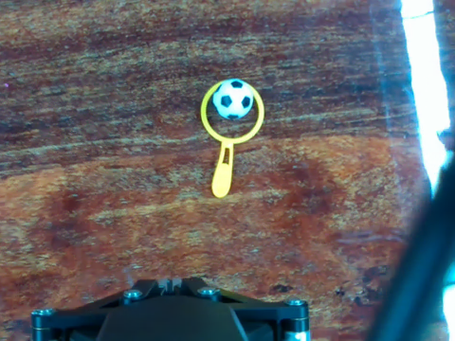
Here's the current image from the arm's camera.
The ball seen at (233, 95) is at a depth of 36.6 centimetres.
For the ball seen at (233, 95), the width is 3.3 centimetres.
